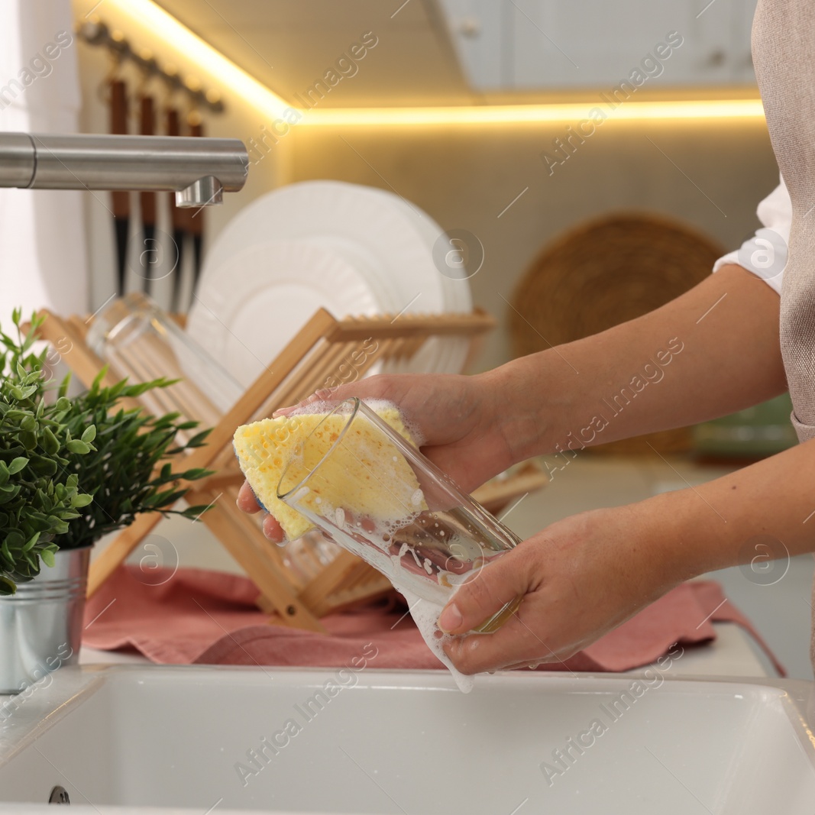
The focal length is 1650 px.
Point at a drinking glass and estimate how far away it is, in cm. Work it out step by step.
Location: (391, 506)
Edge pixels: (296, 418), (516, 604)
Apparent size = √((516 - 296)² + (604 - 418)²) = 288 px
True size ≈ 13.6 cm
Depth = focal length × true size / apparent size = 1650 × 13.6 / 288 = 77.9 cm
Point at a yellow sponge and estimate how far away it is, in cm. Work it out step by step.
Location: (336, 478)
Edge pixels: (234, 448), (417, 480)
Apparent size = √((417 - 234)² + (480 - 448)²) = 186 px
True size ≈ 8.8 cm
Depth = focal length × true size / apparent size = 1650 × 8.8 / 186 = 78.1 cm
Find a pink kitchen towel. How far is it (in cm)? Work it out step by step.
Location: (383, 625)
Edge pixels: (85, 619), (769, 649)
Apparent size = √((769 - 85)² + (649 - 619)²) = 685 px
True size ≈ 46.5 cm
Depth = focal length × true size / apparent size = 1650 × 46.5 / 685 = 112.0 cm
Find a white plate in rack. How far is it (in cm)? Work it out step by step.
Location: (334, 232)
Edge pixels: (199, 286), (464, 281)
Apparent size = √((464 - 199)² + (286 - 281)²) = 265 px
True size ≈ 22.6 cm
Depth = focal length × true size / apparent size = 1650 × 22.6 / 265 = 140.7 cm
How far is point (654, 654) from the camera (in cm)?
103.7
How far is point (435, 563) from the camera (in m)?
0.79
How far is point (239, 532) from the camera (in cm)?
115.5
